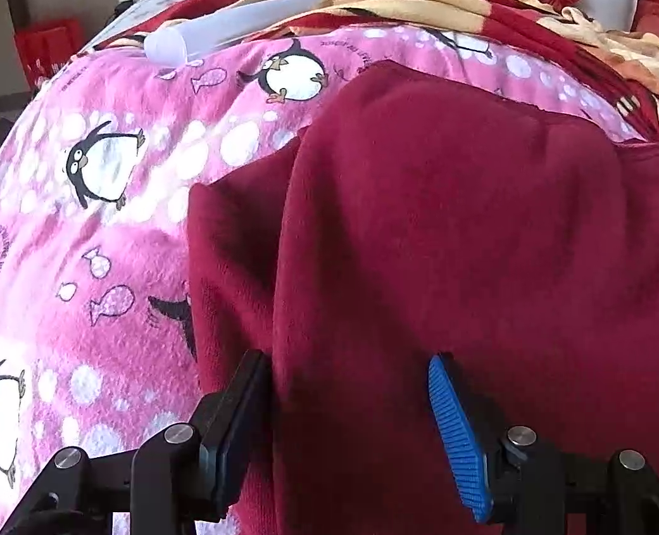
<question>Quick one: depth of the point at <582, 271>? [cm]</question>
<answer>It's roughly 11.8 cm from the lens.</answer>
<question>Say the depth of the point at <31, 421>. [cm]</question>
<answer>Around 10.6 cm.</answer>
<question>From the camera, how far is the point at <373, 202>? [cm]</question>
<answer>The depth is 12.4 cm.</answer>
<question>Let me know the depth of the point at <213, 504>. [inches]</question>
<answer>It's 2.5 in away.</answer>
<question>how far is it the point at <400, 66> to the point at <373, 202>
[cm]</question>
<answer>Estimated: 6.6 cm.</answer>
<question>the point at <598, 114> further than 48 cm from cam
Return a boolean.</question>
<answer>false</answer>
